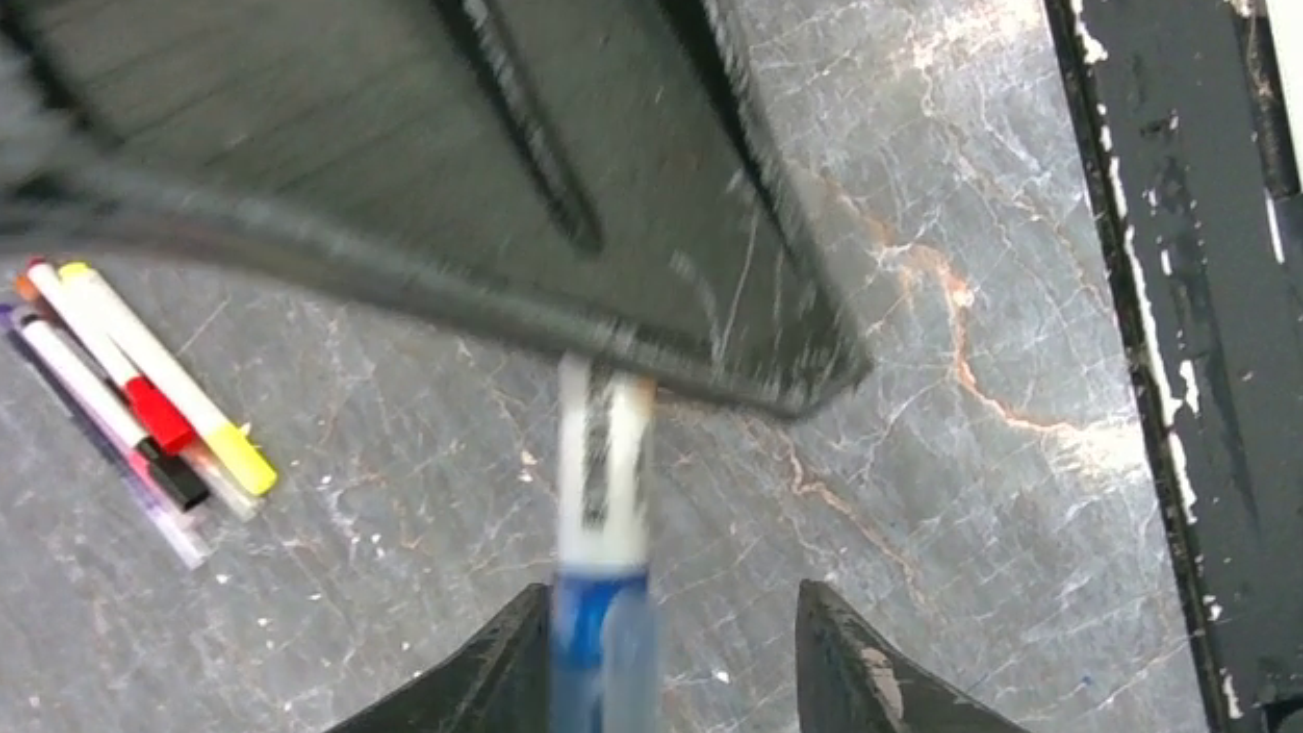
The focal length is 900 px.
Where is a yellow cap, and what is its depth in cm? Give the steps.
Location: (248, 469)
Edge pixels: (217, 429), (268, 490)
Apparent size = sqrt((268 - 217)^2 + (490 - 429)^2) = 80 px
True size ≈ 3.2 cm
Distance = focal length * true size / apparent size = 900 * 3.2 / 80 = 36.0 cm
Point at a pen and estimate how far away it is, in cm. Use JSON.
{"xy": [94, 296], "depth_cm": 36.9}
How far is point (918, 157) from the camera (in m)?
0.28
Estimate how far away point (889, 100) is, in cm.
28.1
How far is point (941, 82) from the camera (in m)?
0.28
